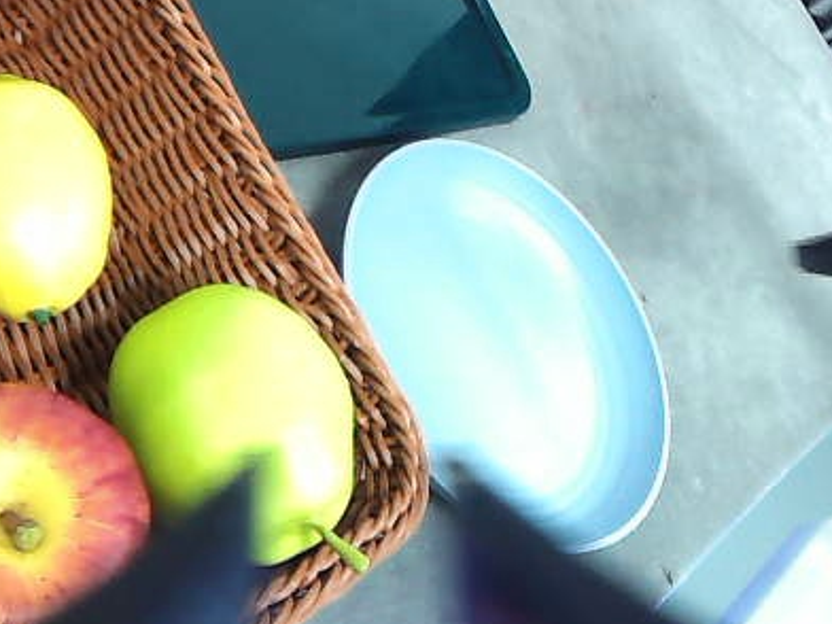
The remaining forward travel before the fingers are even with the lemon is 153 millimeters.
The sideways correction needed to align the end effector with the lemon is 97 millimeters left.
